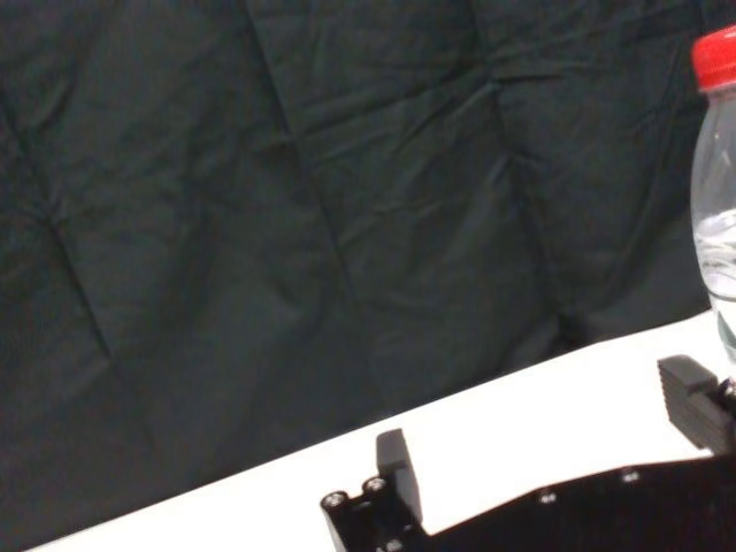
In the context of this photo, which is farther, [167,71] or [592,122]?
[592,122]

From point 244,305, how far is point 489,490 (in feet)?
0.828

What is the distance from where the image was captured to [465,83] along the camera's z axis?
573mm

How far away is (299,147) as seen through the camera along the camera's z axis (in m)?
0.551

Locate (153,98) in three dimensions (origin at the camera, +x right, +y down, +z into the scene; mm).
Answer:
(-168, -144, 526)

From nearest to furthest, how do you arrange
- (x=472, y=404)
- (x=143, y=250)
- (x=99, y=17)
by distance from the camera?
(x=99, y=17)
(x=143, y=250)
(x=472, y=404)

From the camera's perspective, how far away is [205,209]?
0.554 meters

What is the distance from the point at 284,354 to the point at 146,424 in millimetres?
129

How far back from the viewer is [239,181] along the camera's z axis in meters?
0.552

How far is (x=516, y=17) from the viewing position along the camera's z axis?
0.563m

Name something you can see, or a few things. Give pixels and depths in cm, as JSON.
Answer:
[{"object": "curtain", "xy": [288, 207], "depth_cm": 56.3}]

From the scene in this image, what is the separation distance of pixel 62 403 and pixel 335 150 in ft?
0.994

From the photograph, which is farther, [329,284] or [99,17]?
[329,284]

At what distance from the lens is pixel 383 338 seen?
1.996 ft

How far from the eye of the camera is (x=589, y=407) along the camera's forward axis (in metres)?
0.521

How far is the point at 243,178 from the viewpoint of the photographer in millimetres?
552

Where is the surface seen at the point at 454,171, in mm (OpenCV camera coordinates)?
(67, -99, 587)

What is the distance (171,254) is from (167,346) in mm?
78
